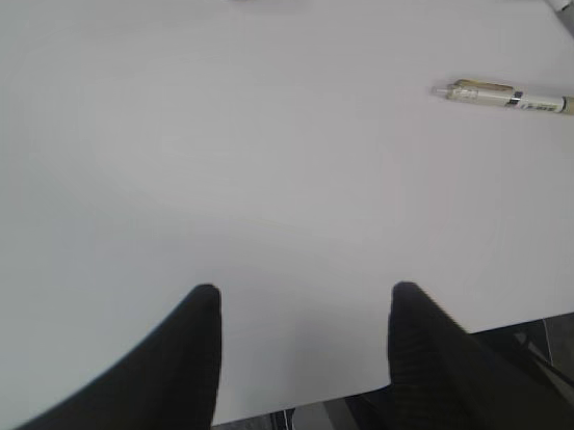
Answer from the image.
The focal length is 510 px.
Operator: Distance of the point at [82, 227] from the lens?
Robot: 345 mm.
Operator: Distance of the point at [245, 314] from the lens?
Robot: 354 mm.
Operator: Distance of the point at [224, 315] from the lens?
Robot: 353 mm.
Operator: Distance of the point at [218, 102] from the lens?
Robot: 350 mm.
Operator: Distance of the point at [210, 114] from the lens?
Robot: 350 mm.
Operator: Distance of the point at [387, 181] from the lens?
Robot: 361 mm.
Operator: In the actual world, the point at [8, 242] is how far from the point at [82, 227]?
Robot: 47 mm.
